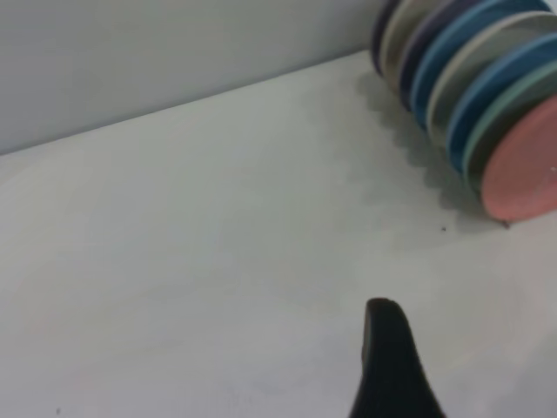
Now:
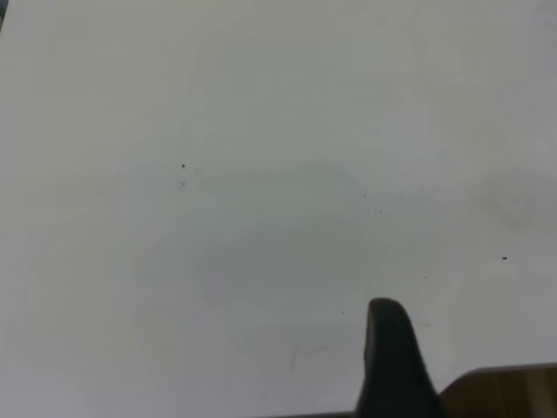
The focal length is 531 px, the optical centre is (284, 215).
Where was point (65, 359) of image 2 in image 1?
out of view
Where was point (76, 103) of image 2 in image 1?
out of view
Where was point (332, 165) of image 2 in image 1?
[190, 373]
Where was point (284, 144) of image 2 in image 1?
[141, 364]
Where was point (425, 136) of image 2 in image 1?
[263, 319]
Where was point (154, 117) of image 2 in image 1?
[7, 373]
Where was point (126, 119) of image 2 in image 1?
out of view
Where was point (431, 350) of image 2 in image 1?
out of view
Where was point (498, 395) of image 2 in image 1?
out of view
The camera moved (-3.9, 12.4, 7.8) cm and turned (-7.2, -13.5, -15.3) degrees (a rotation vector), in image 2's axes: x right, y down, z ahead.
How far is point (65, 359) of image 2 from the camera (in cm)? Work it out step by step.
In image 1: out of view, so can't triangulate
Estimated depth ~ 42.8 cm
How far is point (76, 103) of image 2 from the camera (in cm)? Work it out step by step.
In image 1: out of view, so can't triangulate
Estimated depth ~ 54.1 cm
